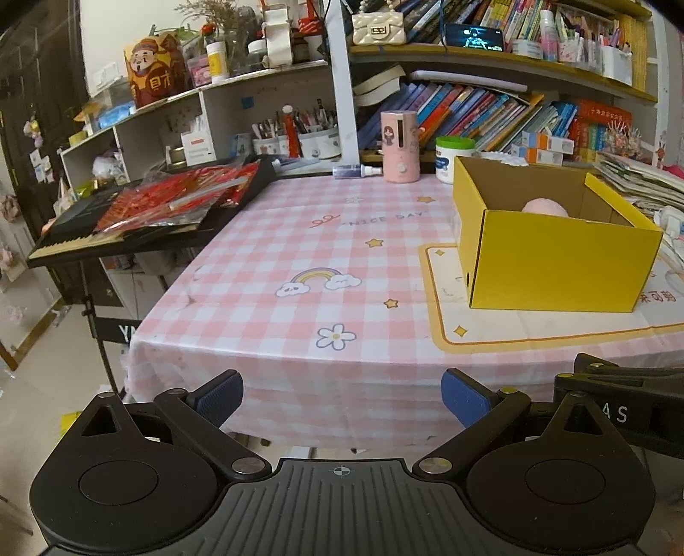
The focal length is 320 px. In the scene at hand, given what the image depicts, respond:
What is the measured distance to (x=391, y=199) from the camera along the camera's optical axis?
24.00 inches

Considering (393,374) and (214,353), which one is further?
(214,353)

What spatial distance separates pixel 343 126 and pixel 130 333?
3.371 feet

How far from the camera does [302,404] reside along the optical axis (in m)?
0.336

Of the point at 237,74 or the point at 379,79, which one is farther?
the point at 237,74

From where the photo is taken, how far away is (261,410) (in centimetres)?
35.5

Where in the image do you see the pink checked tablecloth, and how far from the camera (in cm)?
(299,256), 46.4 cm

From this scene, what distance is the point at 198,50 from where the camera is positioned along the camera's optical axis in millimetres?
756

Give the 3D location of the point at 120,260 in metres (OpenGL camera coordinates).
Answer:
(-0.995, 0.154, -1.166)

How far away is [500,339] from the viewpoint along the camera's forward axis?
0.978ft

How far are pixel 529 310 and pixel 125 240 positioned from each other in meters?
0.751

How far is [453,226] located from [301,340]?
0.301 meters

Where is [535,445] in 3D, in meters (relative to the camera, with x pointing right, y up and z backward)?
(0.046, -0.036, -0.060)

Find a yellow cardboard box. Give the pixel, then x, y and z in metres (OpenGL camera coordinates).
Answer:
(555, 261), at (0.220, 0.035, -0.278)

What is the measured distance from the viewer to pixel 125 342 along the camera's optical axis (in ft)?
3.373

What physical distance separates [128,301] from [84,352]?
1.973 feet

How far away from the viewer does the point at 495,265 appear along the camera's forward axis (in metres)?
0.299

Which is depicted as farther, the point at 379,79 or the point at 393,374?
the point at 379,79

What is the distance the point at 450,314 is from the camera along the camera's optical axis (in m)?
0.336
